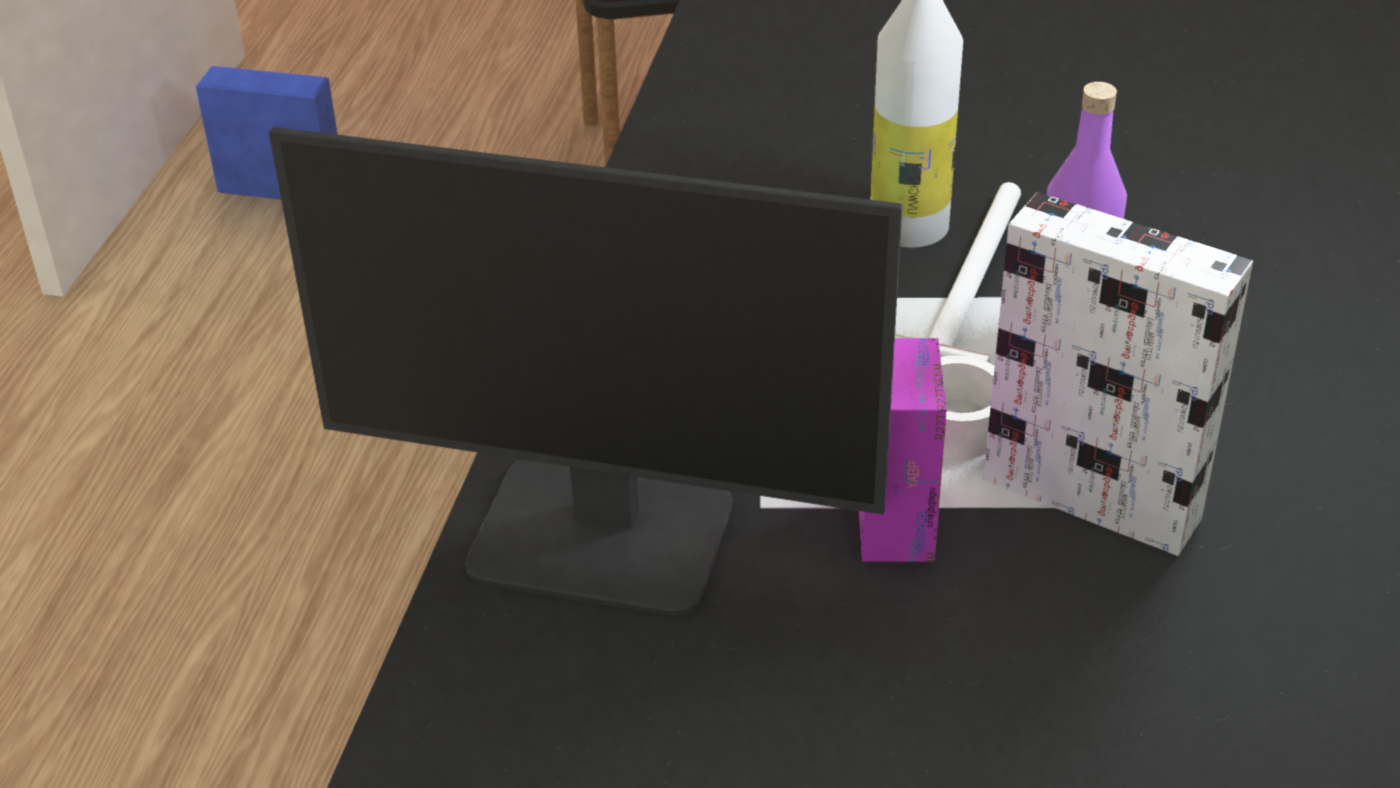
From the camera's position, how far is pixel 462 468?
115.61 inches

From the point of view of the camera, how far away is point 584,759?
5.337 feet

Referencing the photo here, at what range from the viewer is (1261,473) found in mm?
1877

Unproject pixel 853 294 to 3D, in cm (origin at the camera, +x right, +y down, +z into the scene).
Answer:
(12.2, -7.9, 157.5)

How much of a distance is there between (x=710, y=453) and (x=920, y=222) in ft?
1.766

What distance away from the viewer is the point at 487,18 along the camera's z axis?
13.020 ft

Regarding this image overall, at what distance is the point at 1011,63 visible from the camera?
246.2 centimetres

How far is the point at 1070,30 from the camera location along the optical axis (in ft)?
8.272

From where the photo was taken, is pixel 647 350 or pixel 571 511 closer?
pixel 647 350

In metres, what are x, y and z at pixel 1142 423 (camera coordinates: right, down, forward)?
(0.386, 0.026, 1.727)

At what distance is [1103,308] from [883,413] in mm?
212

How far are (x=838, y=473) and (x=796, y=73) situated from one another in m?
0.885

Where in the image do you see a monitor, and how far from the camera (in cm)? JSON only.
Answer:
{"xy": [598, 347], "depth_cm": 167.5}

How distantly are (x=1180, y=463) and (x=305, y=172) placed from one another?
79.0 cm

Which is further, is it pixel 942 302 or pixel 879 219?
pixel 942 302

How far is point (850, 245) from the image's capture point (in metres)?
1.545

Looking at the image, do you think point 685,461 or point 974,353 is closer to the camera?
point 685,461

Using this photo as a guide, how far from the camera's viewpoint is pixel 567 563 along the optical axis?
1788 mm
